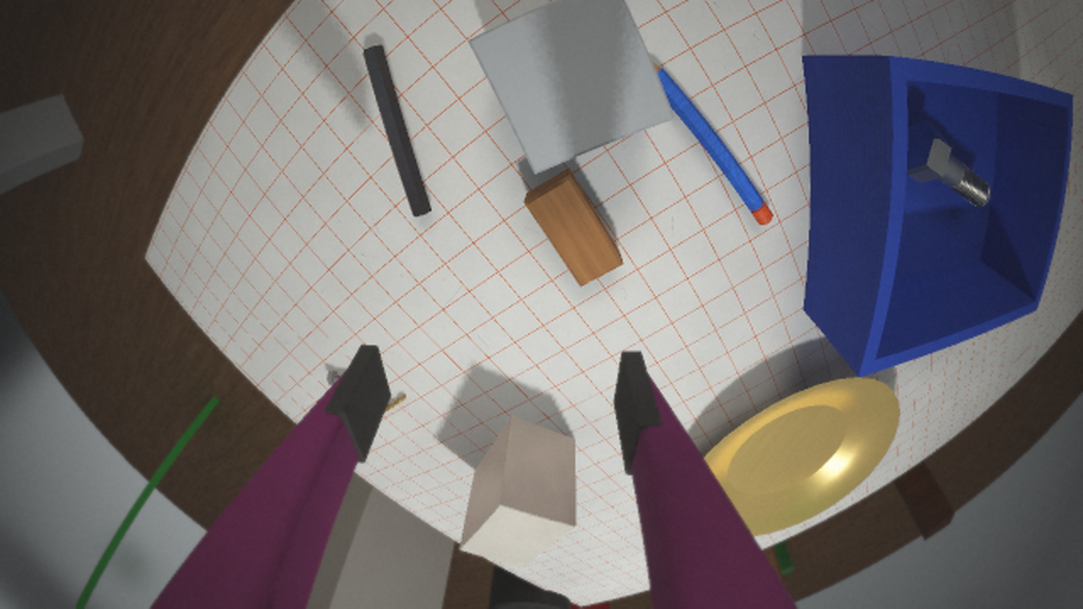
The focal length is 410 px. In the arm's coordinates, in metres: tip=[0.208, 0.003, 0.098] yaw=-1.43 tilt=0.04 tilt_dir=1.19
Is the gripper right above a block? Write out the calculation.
Block: at (574, 227)
Spot straight below the gripper: (522, 257)
Error right in the image ~ 0.021 m
Error up in the image ~ 0.020 m
Image right, in the arm's axes = (cos(yaw), sin(yaw)) = (cos(-1.43), sin(-1.43)) = (0.140, -0.990)
Image up, in the arm's axes = (-sin(yaw), cos(yaw)) = (0.990, 0.140)
Move = error right * image right + error up * image up = 0.021 * (0.140, -0.990) + 0.020 * (0.990, 0.140) = (0.023, -0.018) m
New position = tip + move = (0.208, 0.003) + (0.023, -0.018) = (0.231, -0.015) m
Length of the move = sqrt(0.023**2 + (-0.018)**2) = 0.029 m
Lined up (within 0.02 m)? 0.029 >= 0.02, so no
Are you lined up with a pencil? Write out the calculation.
Pencil: at (714, 148)
Spot straight below the gripper: (522, 257)
Error right in the image ~ 0.075 m
Error up in the image ~ 0.053 m
Image right, in the arm's axes = (cos(yaw), sin(yaw)) = (cos(-1.43), sin(-1.43)) = (0.140, -0.990)
Image up, in the arm's axes = (-sin(yaw), cos(yaw)) = (0.990, 0.140)
Move = error right * image right + error up * image up = 0.075 * (0.140, -0.990) + 0.053 * (0.990, 0.140) = (0.063, -0.067) m
New position = tip + move = (0.208, 0.003) + (0.063, -0.067) = (0.271, -0.064) m
Length of the move = sqrt(0.063**2 + (-0.067)**2) = 0.092 m
Lined up (within 0.02 m)? 0.092 >= 0.02, so no
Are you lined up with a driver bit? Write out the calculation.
Driver bit: at (396, 129)
Spot straight below the gripper: (522, 257)
Error right in the image ~ -0.047 m
Error up in the image ~ 0.057 m
Image right, in the arm's axes = (cos(yaw), sin(yaw)) = (cos(-1.43), sin(-1.43)) = (0.140, -0.990)
Image up, in the arm's axes = (-sin(yaw), cos(yaw)) = (0.990, 0.140)
Move = error right * image right + error up * image up = -0.047 * (0.140, -0.990) + 0.057 * (0.990, 0.140) = (0.050, 0.055) m
New position = tip + move = (0.208, 0.003) + (0.050, 0.055) = (0.258, 0.058) m
Length of the move = sqrt(0.050**2 + 0.055**2) = 0.074 m
Lined up (within 0.02 m)? 0.074 >= 0.02, so no
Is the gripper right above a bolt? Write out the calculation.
Bolt: at (934, 159)
Spot straight below the gripper: (522, 257)
Error right in the image ~ 0.179 m
Error up in the image ~ 0.071 m
Image right, in the arm's axes = (cos(yaw), sin(yaw)) = (cos(-1.43), sin(-1.43)) = (0.140, -0.990)
Image up, in the arm's axes = (-sin(yaw), cos(yaw)) = (0.990, 0.140)
Move = error right * image right + error up * image up = 0.179 * (0.140, -0.990) + 0.071 * (0.990, 0.140) = (0.095, -0.167) m
New position = tip + move = (0.208, 0.003) + (0.095, -0.167) = (0.303, -0.164) m
Length of the move = sqrt(0.095**2 + (-0.167)**2) = 0.192 m
Lined up (within 0.02 m)? 0.192 >= 0.02, so no
